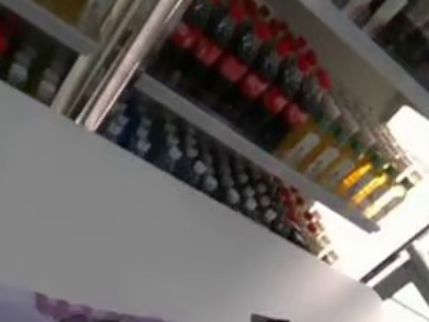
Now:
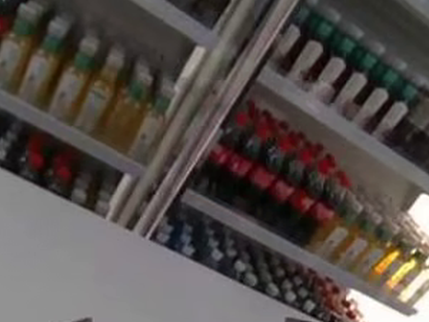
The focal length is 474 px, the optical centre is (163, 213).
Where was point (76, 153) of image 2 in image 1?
[19, 22]
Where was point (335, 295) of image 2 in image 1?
[298, 206]
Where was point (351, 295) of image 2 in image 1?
[314, 207]
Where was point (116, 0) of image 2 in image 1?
out of view
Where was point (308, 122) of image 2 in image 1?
[292, 11]
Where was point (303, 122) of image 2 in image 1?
[288, 10]
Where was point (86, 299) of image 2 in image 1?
out of view
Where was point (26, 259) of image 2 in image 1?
out of view
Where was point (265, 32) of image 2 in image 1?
out of view
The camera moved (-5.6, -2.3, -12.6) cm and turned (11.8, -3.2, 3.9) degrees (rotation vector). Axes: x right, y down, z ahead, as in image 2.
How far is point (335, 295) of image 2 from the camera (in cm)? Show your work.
Same point in image 1: (298, 206)
Lens distortion: small
Corrected for the turn = (298, 206) rotated by (-11.8, 3.2, -3.9) degrees = (332, 295)
Parallax in x = 332 - 335 = -3 px, too small to triangulate
Depth by eye ≈ 154.3 cm
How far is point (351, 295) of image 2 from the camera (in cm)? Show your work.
Same point in image 1: (314, 207)
Lens distortion: small
Corrected for the turn = (314, 207) rotated by (-11.8, 3.2, -3.9) degrees = (349, 295)
Parallax in x = 349 - 351 = -2 px, too small to triangulate
Depth by eye ≈ 173.7 cm
